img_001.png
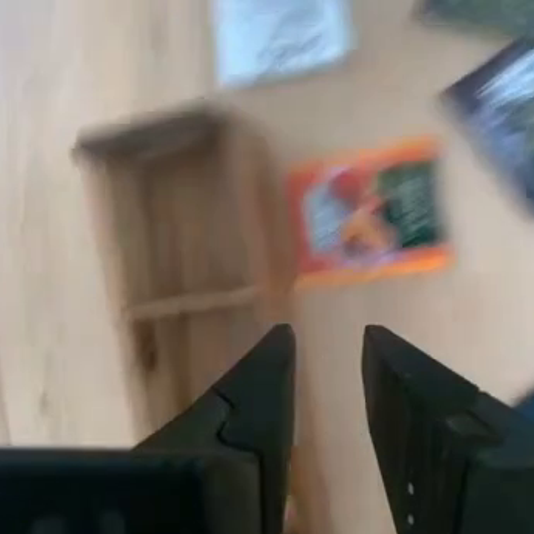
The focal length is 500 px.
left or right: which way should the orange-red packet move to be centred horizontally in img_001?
Left

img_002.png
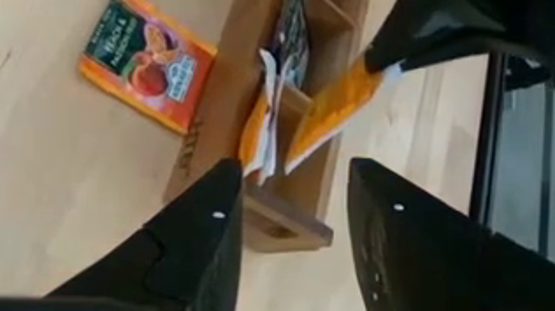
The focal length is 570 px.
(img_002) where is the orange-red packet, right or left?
Left

